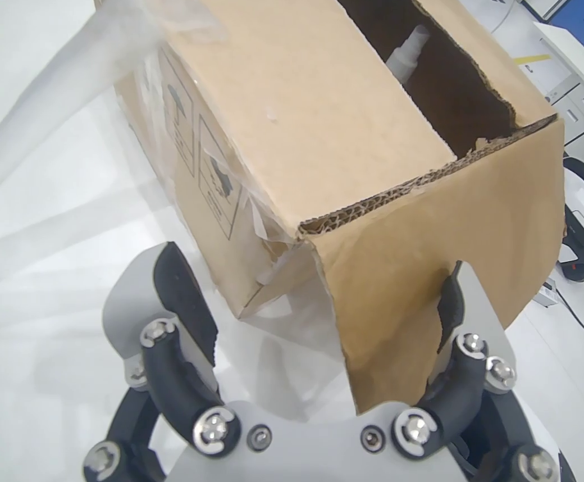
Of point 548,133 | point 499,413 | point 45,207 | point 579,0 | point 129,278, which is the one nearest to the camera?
point 499,413

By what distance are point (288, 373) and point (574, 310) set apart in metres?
1.94

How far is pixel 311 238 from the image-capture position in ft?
0.28

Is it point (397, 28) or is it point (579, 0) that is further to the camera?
point (579, 0)

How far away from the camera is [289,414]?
8.17 inches

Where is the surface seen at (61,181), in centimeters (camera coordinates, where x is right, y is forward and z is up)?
(-18.8, 22.8, 4.9)

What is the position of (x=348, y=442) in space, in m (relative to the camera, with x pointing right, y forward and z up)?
(0.012, 0.055, -0.045)

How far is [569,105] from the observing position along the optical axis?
1.86 meters

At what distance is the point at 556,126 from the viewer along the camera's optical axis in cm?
19.0

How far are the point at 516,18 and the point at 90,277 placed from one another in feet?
18.91

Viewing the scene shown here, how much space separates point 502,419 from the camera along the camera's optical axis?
61 millimetres

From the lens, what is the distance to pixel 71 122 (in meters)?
0.25

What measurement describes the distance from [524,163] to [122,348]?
22.9 cm

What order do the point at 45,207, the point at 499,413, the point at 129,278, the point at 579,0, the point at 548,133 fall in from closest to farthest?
1. the point at 499,413
2. the point at 129,278
3. the point at 548,133
4. the point at 45,207
5. the point at 579,0

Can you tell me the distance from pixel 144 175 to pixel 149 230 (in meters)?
0.05

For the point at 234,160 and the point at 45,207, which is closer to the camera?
the point at 234,160

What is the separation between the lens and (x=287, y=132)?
10.0 cm

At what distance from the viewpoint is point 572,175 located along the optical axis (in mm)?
1241

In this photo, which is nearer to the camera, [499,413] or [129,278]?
[499,413]

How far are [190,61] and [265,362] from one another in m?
0.20

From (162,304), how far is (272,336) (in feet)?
0.52

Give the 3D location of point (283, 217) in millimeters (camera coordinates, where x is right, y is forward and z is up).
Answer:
(-3, 86, 8)

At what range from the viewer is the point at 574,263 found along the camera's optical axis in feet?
4.26
